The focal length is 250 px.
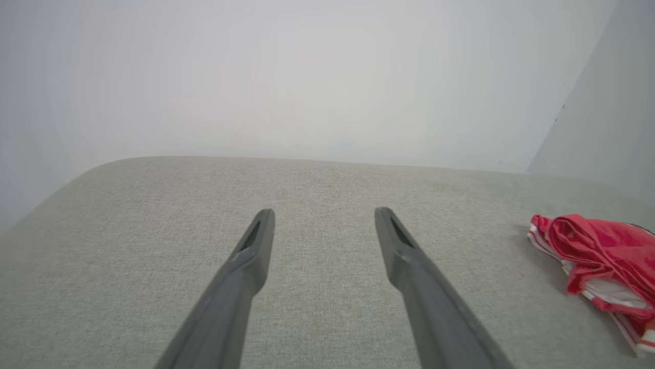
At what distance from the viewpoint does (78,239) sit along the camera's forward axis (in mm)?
258

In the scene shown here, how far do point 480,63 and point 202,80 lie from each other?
0.605 meters

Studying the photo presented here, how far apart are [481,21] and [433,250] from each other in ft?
1.709

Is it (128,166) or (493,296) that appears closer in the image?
(493,296)

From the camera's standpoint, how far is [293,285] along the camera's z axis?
22.3cm

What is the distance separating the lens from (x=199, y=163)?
41.8cm

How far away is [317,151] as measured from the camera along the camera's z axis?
623 millimetres

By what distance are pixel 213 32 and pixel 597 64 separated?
0.910 m

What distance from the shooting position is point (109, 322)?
185mm

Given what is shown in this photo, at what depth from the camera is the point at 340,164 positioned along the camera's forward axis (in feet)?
1.450

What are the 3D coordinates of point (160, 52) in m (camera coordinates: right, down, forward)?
(-0.313, -0.234, 0.475)

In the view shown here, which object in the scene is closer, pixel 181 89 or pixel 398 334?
pixel 398 334

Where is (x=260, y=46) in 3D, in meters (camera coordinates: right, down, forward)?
(-0.126, -0.250, 0.492)

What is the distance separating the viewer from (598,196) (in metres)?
0.446

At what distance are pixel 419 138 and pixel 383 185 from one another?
0.321 m

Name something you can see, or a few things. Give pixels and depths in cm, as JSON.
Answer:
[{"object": "garment", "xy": [599, 250], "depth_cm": 22.8}]

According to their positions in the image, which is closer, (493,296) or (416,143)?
(493,296)

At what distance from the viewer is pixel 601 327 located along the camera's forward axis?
0.212 m
